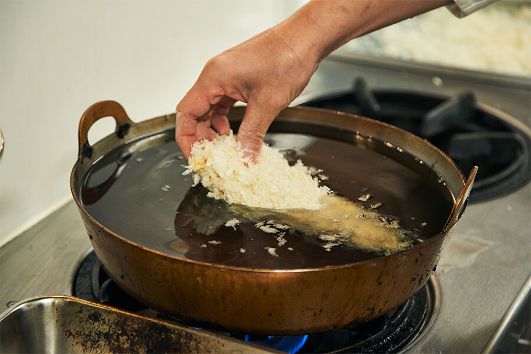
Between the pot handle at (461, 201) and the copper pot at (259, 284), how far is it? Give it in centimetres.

21.6 centimetres.

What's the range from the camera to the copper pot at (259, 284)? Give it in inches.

25.4 inches.

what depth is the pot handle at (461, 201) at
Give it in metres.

0.699 metres.

